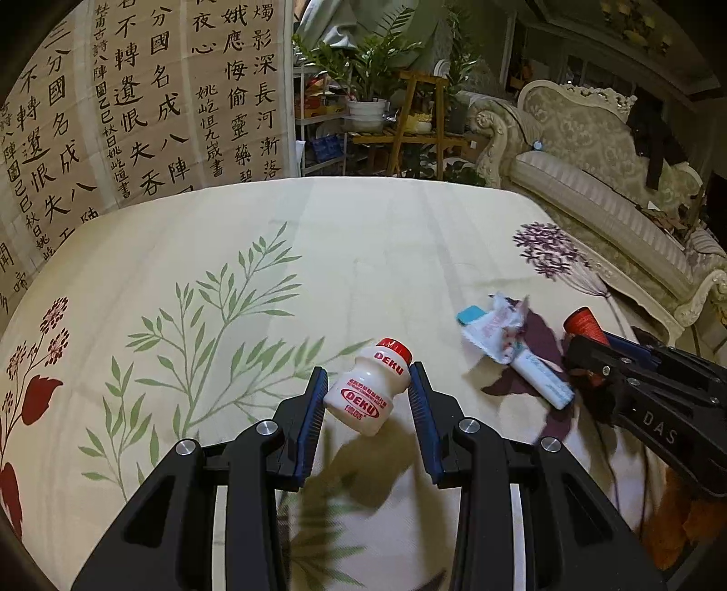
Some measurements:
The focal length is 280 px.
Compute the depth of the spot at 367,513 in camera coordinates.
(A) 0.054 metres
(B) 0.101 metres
(B)
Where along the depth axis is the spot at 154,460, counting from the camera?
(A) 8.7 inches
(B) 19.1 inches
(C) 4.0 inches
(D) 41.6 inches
(C)
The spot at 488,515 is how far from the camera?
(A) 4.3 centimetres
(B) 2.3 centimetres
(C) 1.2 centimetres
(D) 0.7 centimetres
(A)
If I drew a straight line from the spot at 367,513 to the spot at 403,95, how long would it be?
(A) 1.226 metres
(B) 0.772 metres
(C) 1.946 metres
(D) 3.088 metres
(A)
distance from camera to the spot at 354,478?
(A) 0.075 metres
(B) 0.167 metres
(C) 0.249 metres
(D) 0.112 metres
(D)
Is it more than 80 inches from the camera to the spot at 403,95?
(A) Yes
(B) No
(B)
